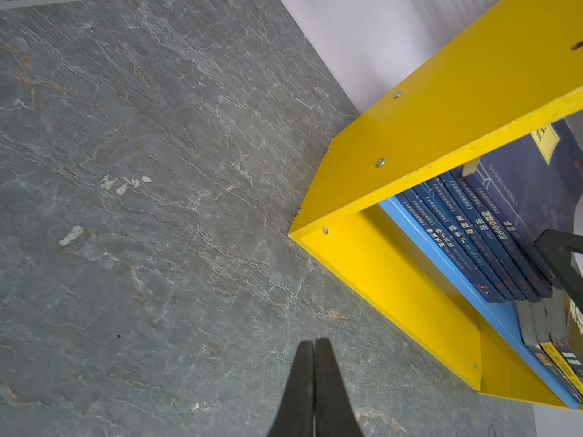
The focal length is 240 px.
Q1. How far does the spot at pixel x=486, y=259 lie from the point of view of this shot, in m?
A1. Approximately 0.217 meters

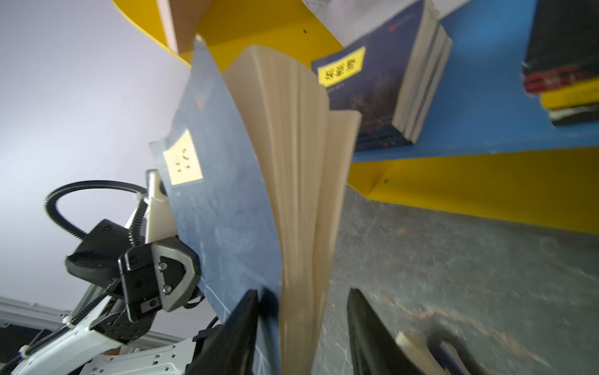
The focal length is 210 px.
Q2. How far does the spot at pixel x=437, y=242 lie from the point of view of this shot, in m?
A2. Approximately 0.291 meters

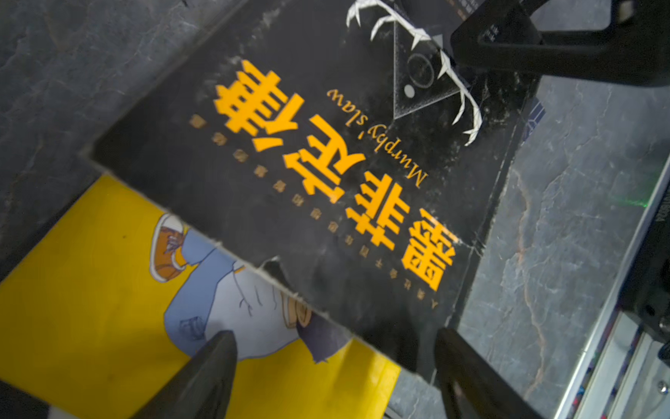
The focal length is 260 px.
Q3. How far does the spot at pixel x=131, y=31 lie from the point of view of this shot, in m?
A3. Approximately 0.138 meters

